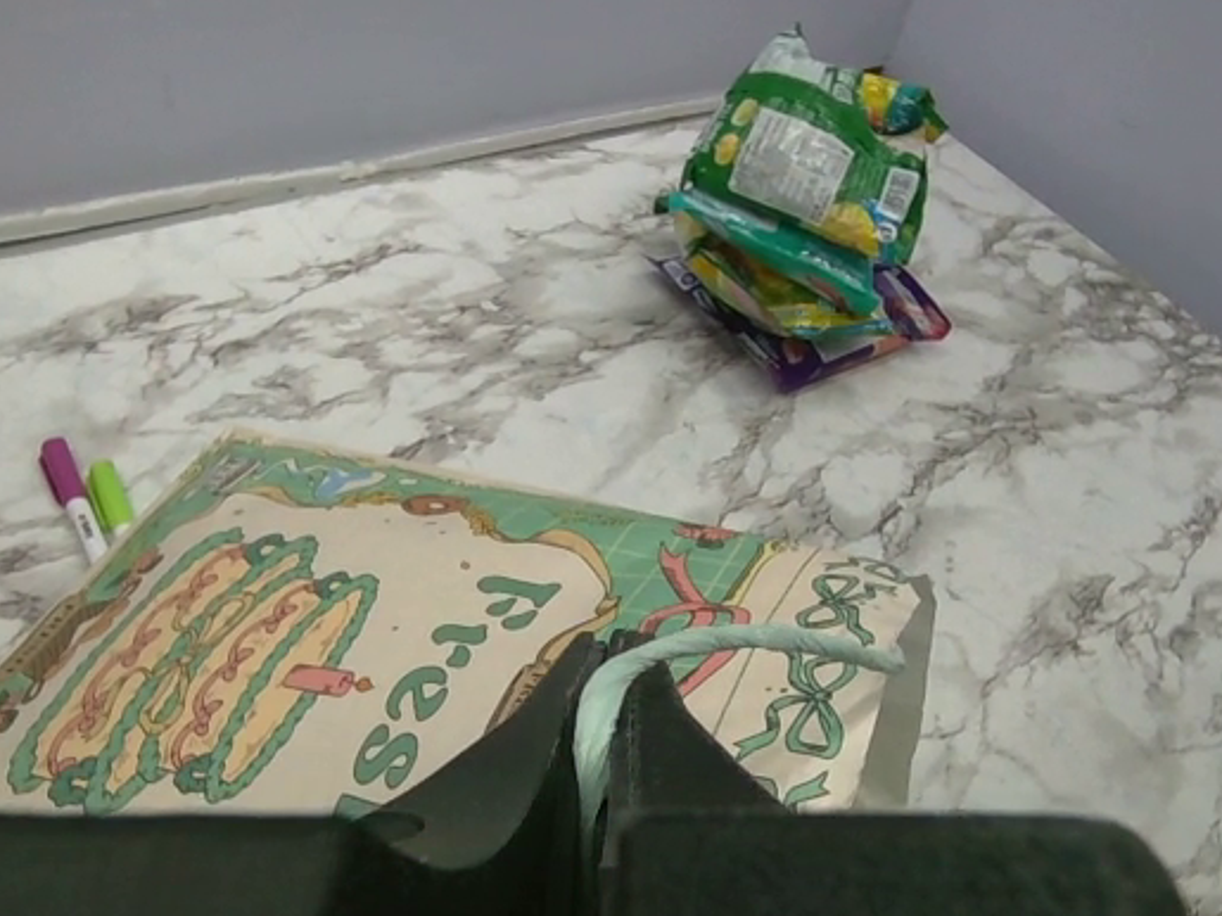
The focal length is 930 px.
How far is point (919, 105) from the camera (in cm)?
53.6
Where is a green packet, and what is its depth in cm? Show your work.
Location: (791, 145)
Endpoints: (725, 102), (926, 182)
Apparent size = sqrt((926 - 725)^2 + (182 - 102)^2) = 216 px
True size ≈ 12.4 cm
Depth = focal length * true size / apparent size = 930 * 12.4 / 216 = 53.4 cm
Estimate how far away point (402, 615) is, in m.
0.25
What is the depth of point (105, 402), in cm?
48.3
